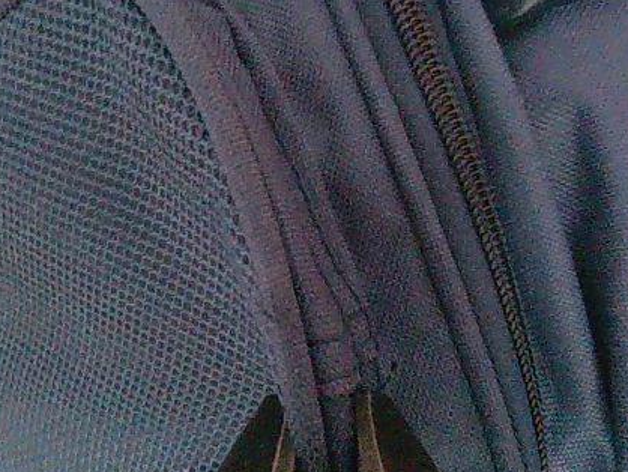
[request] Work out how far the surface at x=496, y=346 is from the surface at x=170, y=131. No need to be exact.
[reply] 80 millimeters
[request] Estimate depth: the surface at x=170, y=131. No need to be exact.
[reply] 95 millimeters
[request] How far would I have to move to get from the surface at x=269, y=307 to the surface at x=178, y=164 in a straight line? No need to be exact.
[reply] 28 millimeters
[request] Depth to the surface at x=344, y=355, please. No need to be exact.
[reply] 88 millimeters
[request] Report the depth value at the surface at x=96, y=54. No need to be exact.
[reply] 99 millimeters
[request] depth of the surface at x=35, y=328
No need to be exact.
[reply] 118 millimeters
